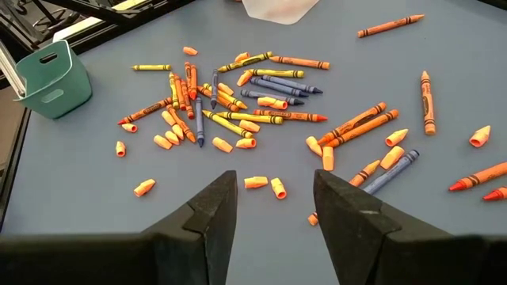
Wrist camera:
### Is 'go right' good advice for getting the gripper to the orange crayon at <414, 18>, judging by the camera view?
A) yes
B) no
A) yes

### Would moving the gripper left in the camera's view bring it closer to the orange crayon at <414, 18>?
A) no
B) yes
A) no

